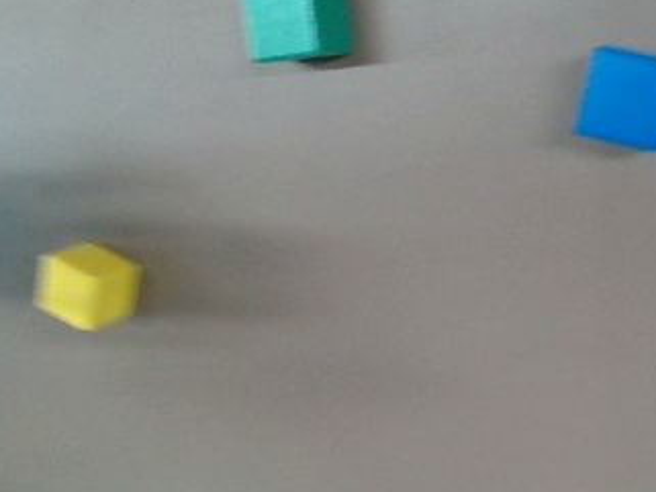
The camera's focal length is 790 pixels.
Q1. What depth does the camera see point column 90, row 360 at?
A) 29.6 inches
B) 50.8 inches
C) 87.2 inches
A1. A

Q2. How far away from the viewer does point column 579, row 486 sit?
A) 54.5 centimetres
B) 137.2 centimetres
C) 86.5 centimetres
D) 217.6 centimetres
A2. A

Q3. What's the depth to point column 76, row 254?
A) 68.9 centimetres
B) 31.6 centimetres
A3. A

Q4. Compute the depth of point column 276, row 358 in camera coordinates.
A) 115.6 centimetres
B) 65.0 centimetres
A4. B

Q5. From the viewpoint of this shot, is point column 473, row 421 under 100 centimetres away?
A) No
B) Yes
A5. B

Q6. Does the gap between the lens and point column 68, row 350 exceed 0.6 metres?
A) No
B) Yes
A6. B

